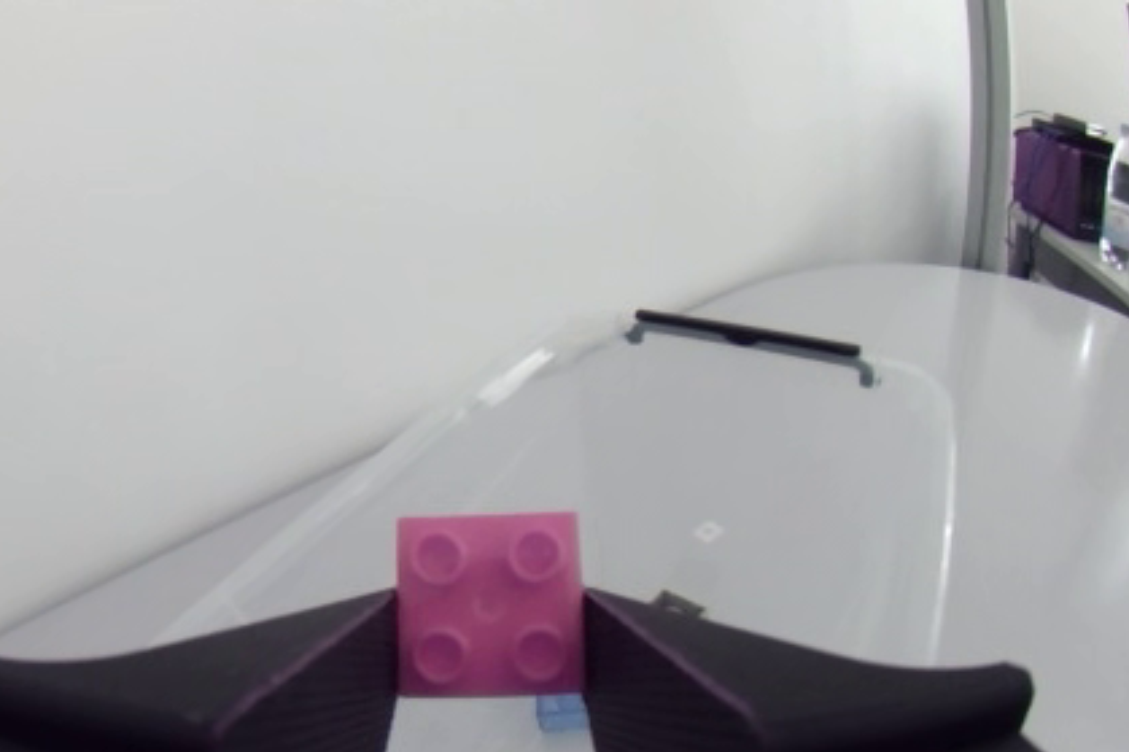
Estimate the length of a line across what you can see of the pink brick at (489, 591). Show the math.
Physical size ~ 2.9 cm
Edge pixels: (487, 515), (492, 692)
Size in the image = sqrt((492 - 487)**2 + (692 - 515)**2) = 177 px
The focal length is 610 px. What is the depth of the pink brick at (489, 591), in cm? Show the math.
Distance from the camera = focal length * physical size / size in the image = 610 * 2.9 / 177 = 10.0 cm
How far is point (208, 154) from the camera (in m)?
0.379
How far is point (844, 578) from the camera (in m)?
0.336
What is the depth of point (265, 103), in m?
0.384
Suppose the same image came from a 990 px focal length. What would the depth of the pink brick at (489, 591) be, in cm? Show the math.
Distance from the camera = focal length * physical size / size in the image = 990 * 2.9 / 177 = 16.2 cm
